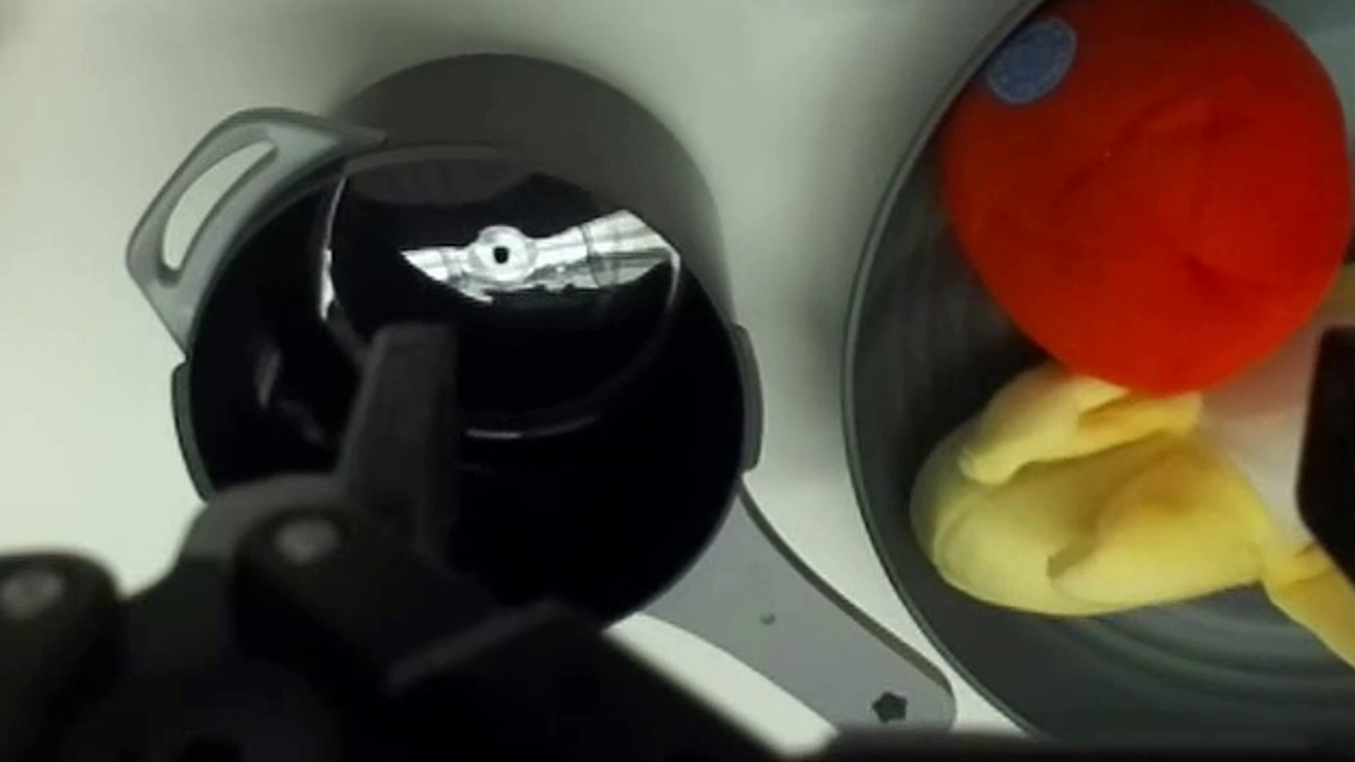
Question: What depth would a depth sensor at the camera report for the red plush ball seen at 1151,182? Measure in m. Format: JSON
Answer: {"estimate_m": 0.291}

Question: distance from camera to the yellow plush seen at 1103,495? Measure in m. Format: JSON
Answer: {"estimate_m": 0.333}

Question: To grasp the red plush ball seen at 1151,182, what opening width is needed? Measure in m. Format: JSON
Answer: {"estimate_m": 0.075}

